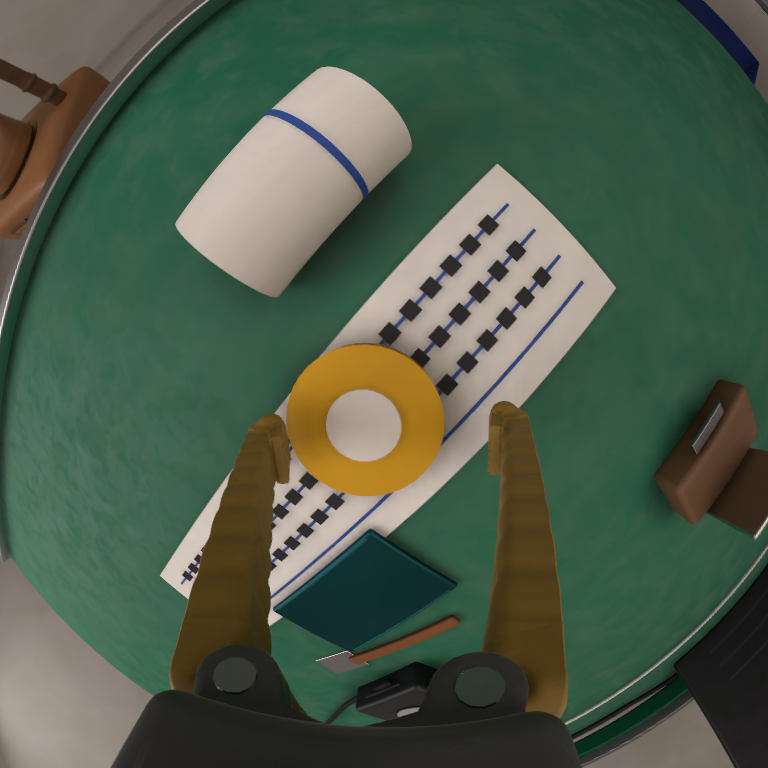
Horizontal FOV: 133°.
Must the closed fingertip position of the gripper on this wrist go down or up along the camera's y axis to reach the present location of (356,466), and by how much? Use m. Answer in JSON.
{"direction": "down", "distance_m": 0.028}

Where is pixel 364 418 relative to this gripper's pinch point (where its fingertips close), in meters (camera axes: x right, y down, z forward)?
(-0.017, -0.011, 0.010)

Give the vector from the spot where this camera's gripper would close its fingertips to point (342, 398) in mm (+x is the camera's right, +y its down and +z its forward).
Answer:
(-33, -26, 8)

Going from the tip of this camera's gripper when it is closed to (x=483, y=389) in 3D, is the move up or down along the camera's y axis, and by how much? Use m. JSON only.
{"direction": "up", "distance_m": 0.032}

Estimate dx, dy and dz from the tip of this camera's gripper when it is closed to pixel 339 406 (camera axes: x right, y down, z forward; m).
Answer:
(-0.035, -0.020, 0.009)

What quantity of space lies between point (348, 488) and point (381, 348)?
4.47 inches

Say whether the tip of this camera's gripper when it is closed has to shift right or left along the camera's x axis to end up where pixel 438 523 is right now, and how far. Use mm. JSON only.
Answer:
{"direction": "right", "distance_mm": 48}

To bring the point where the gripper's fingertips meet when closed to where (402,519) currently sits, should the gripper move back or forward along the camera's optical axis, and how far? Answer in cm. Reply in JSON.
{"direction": "forward", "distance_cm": 5.2}

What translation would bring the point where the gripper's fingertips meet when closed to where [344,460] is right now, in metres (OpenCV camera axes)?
(-0.033, 0.023, 0.019)

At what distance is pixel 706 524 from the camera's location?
0.929ft

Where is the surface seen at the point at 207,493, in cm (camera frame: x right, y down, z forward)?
(-17.9, 11.1, 29.1)

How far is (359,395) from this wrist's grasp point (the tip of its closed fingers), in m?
0.035

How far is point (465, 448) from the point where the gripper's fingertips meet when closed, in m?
0.077

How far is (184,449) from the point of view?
28.3 centimetres

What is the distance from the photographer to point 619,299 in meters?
0.240

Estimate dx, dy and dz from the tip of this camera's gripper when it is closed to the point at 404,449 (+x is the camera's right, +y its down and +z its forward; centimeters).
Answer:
(1.3, 1.3, 1.6)

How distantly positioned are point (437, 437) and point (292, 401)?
0.368ft

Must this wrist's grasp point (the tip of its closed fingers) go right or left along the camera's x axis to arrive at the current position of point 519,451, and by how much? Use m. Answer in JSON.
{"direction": "right", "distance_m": 0.064}

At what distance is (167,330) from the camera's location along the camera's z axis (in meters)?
0.261

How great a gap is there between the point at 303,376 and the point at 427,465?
115mm
